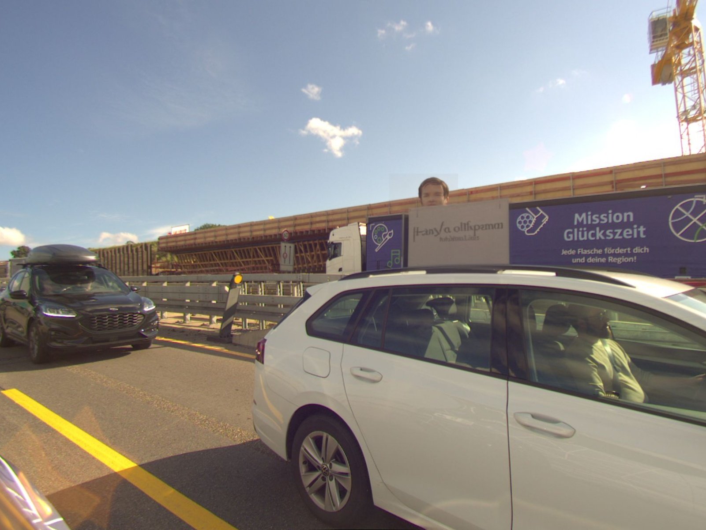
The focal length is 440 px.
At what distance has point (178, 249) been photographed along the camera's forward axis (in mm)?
44814

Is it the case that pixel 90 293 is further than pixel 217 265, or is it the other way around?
pixel 217 265

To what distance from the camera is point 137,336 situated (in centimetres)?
799

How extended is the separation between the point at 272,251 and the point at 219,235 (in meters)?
5.02

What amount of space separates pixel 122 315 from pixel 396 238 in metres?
14.0

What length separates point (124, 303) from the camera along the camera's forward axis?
7808 mm

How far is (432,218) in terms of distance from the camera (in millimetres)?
19062

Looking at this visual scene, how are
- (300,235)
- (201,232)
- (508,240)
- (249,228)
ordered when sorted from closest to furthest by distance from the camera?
(508,240) → (300,235) → (249,228) → (201,232)

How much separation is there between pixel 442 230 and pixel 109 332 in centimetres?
1382

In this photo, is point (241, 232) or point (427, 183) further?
point (241, 232)

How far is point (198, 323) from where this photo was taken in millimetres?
12199

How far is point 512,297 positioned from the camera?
2139 mm

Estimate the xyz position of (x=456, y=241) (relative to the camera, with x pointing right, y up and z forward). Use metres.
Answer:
(4.35, 0.97, 18.33)

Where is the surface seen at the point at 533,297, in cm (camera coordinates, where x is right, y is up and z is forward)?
(84, -15, 201)

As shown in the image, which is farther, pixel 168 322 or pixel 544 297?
pixel 168 322

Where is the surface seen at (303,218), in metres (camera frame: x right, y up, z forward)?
(-3.66, 3.33, 32.82)

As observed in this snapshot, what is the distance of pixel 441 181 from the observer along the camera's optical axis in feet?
82.9

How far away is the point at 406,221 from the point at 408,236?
679 millimetres

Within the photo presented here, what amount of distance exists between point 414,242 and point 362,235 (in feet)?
9.92

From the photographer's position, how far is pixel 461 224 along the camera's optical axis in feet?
59.7

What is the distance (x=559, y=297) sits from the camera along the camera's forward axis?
1.85 m

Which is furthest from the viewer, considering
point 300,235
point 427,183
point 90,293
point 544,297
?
point 300,235

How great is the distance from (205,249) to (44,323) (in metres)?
37.0
